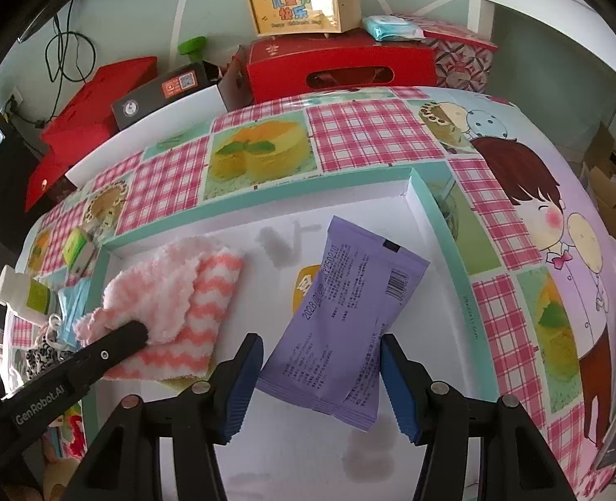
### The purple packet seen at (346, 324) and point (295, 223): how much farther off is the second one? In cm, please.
about 8.0 centimeters

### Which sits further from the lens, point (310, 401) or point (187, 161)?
point (187, 161)

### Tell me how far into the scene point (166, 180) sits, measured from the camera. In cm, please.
about 25.6 centimeters

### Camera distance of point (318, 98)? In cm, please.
about 28.2 centimeters

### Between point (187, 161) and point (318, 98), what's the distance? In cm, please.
about 17.7 centimeters

